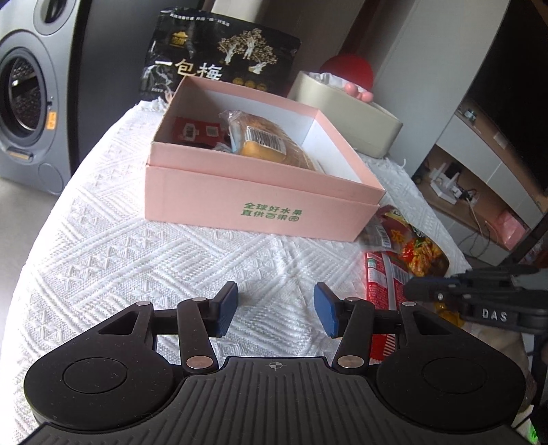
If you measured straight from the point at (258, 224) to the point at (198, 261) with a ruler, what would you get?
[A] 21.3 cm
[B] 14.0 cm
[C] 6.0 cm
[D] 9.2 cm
C

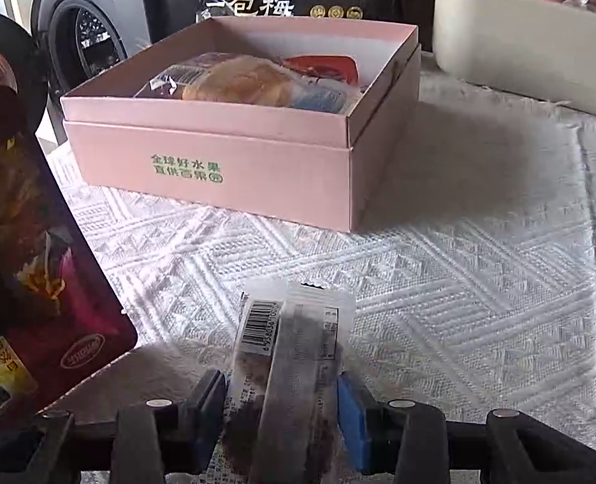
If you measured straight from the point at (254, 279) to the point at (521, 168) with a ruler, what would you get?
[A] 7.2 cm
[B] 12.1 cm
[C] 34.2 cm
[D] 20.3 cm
D

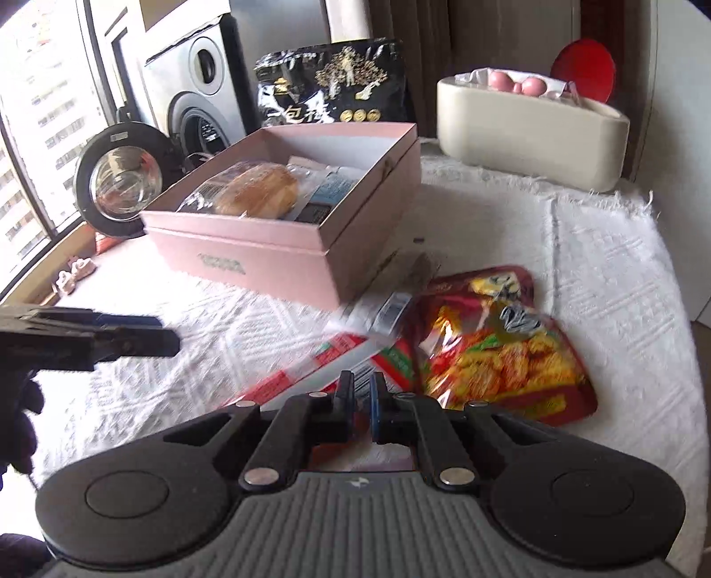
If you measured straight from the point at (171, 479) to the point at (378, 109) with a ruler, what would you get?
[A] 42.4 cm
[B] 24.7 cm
A

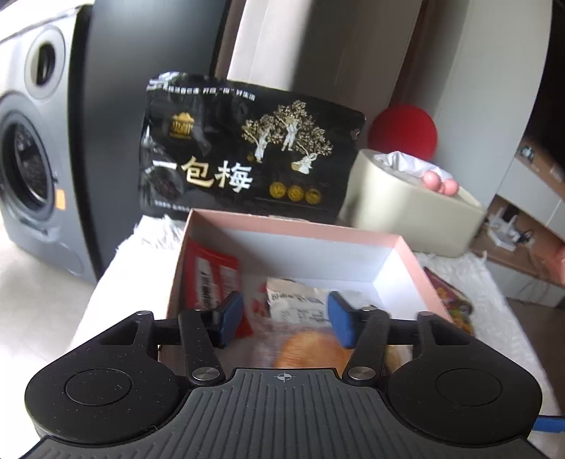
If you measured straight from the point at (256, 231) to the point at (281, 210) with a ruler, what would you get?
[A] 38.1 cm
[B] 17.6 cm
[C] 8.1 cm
C

